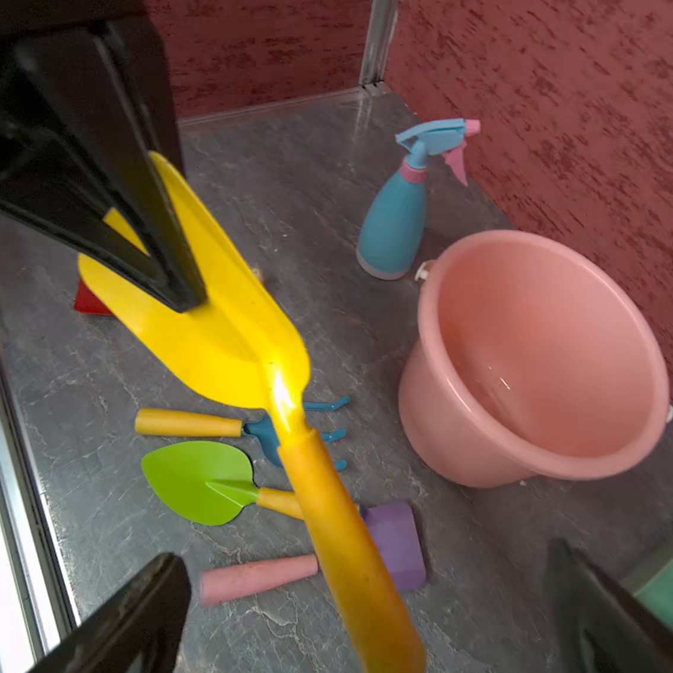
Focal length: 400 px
What is the remaining forward travel for the fingers to reach the spray bottle at (391, 232), in centimeters? Leave out the unit. 44.1
Distance from the jaw tips to the pink bucket at (533, 378) along the approach axis, in centimeters? Leave out the unit. 33.3
How deep is the yellow scoop at (229, 346) relative to the fingertips, in the gripper's pointing direction, in centimeters? Leave out the unit. 7.3
how far sideways is the yellow scoop at (229, 346) from the tool tip
[centimeters] Leave out the unit. Use signs: + is right. -5.1
Determine the left-right offset of the spray bottle at (391, 232) from the fingertips. [centimeters] Leave out the unit. Count right as positive. 3.2
Which way is the pink bucket at (533, 378) from the gripper, left or right? right
